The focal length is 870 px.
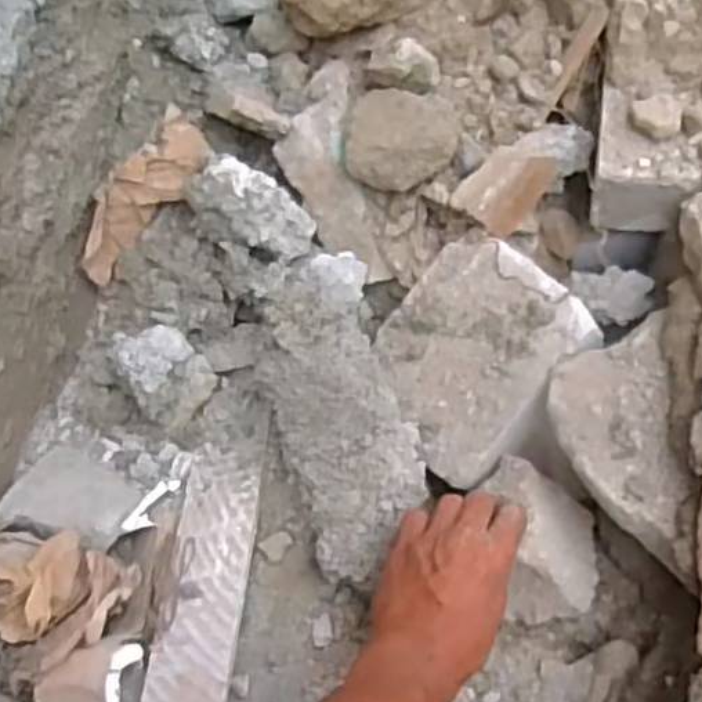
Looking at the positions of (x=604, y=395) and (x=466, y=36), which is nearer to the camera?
(x=604, y=395)

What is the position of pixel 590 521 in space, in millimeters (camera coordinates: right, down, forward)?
(190, 135, 668)

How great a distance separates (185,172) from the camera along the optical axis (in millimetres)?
696

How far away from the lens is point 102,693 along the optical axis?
55.8 centimetres

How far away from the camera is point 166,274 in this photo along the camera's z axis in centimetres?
70.3

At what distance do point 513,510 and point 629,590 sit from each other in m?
0.131

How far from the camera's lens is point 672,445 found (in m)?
0.576

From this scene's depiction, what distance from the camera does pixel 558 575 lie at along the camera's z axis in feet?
1.933

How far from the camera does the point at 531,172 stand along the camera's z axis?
2.153 ft

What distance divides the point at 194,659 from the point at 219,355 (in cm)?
23.8

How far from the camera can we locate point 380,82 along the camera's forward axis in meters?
0.681

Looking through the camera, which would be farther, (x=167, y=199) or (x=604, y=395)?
(x=167, y=199)

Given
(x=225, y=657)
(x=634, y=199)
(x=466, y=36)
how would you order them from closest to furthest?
(x=225, y=657)
(x=634, y=199)
(x=466, y=36)

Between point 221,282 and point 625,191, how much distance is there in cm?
32.6

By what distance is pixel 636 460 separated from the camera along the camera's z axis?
579mm

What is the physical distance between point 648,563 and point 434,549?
17.6 cm

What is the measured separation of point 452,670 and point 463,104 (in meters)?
0.442

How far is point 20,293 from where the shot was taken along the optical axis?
0.635 metres

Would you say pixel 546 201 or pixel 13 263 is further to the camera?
pixel 546 201

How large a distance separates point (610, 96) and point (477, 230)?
0.147 meters

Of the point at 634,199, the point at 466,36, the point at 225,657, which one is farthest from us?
the point at 466,36

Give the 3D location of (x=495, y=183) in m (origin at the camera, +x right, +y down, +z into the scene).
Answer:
(0.111, -0.128, 0.653)

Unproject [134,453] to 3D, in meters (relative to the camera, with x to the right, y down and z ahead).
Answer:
(-0.161, 0.077, 0.671)
